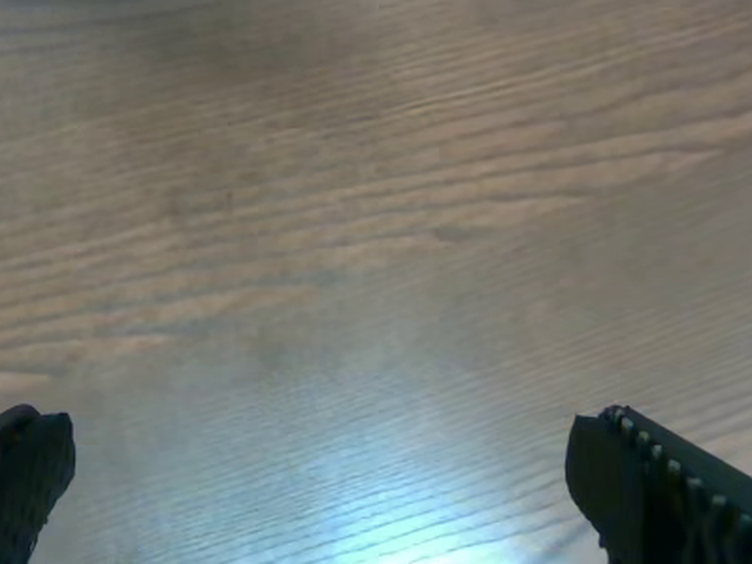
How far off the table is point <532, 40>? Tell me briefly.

It's 0.0 in up.

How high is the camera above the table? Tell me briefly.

It's 14.6 in up.

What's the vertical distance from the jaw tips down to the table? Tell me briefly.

I'd estimate 10.7 in.

